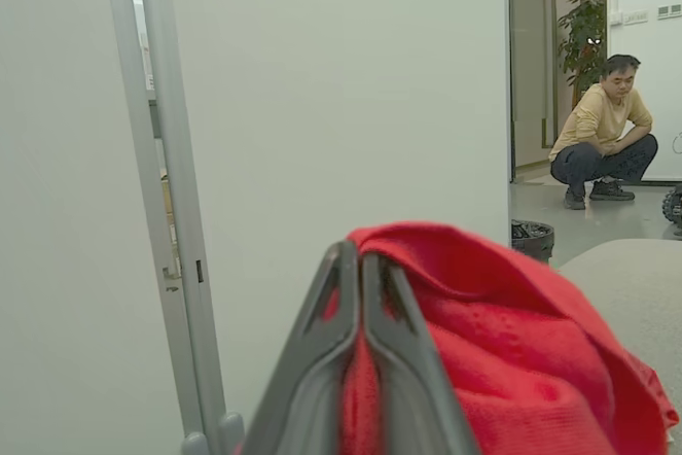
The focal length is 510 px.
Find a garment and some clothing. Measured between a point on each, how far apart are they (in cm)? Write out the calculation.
Garment: pixel (578, 166), depth ≈ 330.1 cm
Clothing: pixel (597, 119), depth ≈ 316.0 cm
Offset in the image plane ≈ 27.9 cm
Depth offset = 330.1 - 316.0 = 14.1 cm
Straight-line distance = sqrt(offset in the image plane^2 + depth offset^2) = sqrt(27.9^2 + 14.1^2) = 31.3 cm
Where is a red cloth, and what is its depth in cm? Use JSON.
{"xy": [561, 397], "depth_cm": 7.8}
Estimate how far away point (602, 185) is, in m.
3.492
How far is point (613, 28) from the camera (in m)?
3.823
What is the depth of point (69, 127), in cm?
62.3
